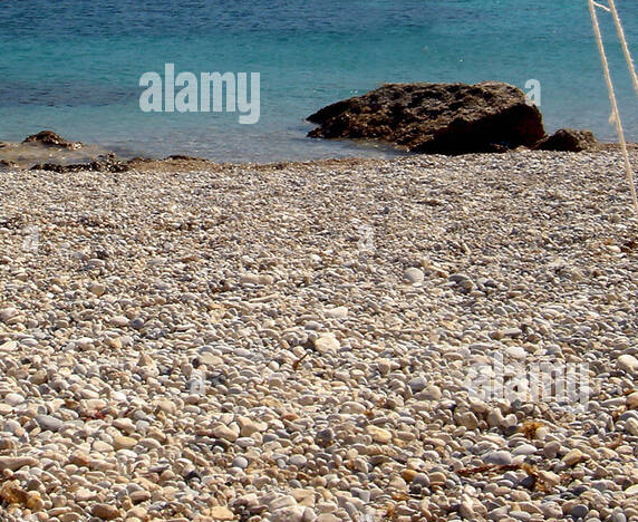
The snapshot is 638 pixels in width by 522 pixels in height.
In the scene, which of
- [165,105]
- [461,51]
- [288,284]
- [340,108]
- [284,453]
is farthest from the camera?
[461,51]

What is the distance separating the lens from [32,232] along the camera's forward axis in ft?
26.6

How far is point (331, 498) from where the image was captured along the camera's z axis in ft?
13.4

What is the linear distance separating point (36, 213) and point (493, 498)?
5817 millimetres

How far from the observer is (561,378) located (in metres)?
5.35

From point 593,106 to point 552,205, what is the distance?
45.7 ft

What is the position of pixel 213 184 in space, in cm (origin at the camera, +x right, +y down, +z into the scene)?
(-115, -83, 1093)

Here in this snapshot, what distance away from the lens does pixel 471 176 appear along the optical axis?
1093cm

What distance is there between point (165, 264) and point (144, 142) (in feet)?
38.2

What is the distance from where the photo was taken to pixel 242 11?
38916mm

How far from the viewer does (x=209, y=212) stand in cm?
918

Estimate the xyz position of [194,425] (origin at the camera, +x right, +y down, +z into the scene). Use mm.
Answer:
(-574, 744, 4700)

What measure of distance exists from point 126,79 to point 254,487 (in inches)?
967

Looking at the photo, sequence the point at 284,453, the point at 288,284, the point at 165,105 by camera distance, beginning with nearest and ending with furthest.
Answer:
the point at 284,453 < the point at 288,284 < the point at 165,105

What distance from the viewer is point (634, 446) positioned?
461 centimetres

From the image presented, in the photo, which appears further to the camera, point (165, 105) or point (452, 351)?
point (165, 105)

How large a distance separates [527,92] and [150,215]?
16778 millimetres

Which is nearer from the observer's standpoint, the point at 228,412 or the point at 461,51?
the point at 228,412

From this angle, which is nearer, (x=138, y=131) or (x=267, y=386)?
(x=267, y=386)

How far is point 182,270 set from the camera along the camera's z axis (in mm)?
7142

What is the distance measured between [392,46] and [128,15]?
10.9 metres

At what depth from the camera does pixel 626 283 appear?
22.7 feet

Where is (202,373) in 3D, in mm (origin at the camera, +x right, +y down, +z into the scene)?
(-607, 573, 5286)
